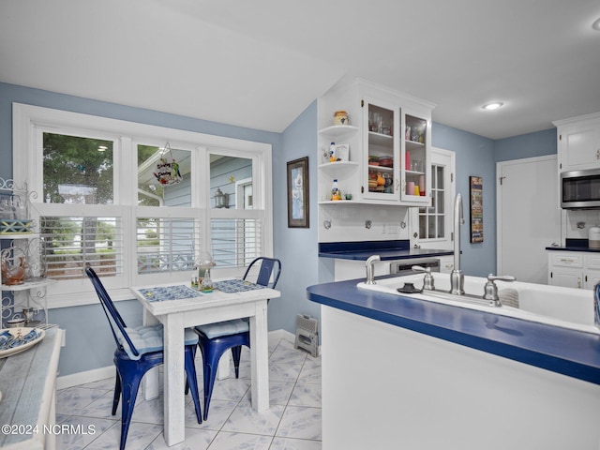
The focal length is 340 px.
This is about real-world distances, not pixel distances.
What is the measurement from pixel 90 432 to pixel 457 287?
86.2 inches

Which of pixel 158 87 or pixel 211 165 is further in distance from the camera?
pixel 211 165

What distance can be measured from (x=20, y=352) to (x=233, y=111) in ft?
8.27

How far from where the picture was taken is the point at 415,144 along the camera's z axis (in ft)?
11.6

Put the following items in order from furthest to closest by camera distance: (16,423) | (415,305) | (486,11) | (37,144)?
(37,144) > (486,11) > (415,305) > (16,423)

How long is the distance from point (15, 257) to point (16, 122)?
3.04 feet

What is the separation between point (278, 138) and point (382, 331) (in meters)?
2.78

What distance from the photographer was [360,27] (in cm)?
223

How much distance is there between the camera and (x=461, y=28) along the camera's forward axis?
222cm

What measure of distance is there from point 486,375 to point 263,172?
9.53ft

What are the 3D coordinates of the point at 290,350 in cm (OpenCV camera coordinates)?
(-9, 120, 328)

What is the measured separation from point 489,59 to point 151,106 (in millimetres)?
2730

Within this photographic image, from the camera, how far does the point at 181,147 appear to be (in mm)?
3162

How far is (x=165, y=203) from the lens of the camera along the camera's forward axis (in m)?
3.06

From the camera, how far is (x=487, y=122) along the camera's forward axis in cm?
414

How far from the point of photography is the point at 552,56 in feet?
8.46

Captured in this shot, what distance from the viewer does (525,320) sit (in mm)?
1002

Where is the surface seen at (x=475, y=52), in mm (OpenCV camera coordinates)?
(1303, -1275, 2525)

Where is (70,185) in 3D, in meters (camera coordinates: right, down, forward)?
(-1.77, -0.31, 2.63)

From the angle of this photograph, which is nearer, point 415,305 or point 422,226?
point 415,305

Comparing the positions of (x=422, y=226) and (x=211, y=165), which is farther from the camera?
(x=422, y=226)

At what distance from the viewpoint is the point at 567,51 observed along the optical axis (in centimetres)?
249

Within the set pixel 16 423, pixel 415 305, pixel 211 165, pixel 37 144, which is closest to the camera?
pixel 16 423
